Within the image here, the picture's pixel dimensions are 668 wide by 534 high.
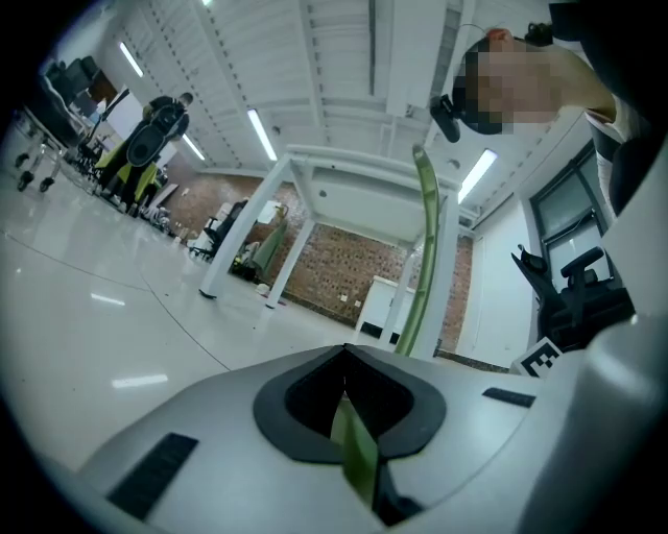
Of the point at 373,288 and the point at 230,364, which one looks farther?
the point at 373,288

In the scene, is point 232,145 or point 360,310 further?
point 232,145

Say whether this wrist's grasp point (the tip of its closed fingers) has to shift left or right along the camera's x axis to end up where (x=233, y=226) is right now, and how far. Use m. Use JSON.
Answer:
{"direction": "left", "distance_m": 0.421}

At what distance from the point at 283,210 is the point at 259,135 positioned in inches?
65.03

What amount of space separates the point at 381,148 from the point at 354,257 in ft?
6.09

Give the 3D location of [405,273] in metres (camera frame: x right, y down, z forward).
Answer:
(0.404, 0.048, 0.936)

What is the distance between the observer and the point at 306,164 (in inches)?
24.81

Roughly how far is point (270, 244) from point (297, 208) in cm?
116.4

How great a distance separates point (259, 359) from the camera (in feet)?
0.93

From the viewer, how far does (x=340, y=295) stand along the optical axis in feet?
8.39

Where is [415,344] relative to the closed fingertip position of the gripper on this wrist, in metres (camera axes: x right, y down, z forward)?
(0.204, 0.168, 0.281)

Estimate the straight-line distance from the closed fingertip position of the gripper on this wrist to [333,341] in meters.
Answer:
0.76

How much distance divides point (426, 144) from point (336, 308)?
2.90 meters

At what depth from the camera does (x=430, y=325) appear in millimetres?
387

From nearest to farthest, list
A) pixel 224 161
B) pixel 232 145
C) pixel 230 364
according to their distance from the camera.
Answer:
pixel 230 364 < pixel 232 145 < pixel 224 161

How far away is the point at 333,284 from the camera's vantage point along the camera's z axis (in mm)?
2624

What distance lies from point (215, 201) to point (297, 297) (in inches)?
144.72

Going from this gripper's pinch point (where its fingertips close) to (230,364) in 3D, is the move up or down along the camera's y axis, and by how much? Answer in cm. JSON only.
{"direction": "down", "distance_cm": 11.4}

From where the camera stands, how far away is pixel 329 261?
2.76 m

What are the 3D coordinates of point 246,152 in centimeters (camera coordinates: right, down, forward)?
(-254.0, -309.0, 336.0)

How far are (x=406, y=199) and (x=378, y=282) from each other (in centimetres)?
166.2

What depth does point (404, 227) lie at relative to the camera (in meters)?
0.84

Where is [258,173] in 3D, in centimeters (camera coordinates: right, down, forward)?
(-221.8, -250.9, 361.9)

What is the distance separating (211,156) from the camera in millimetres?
3764

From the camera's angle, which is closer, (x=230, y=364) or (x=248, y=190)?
(x=230, y=364)

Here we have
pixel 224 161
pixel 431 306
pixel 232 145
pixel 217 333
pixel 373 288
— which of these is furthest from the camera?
pixel 224 161

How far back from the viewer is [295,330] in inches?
27.45
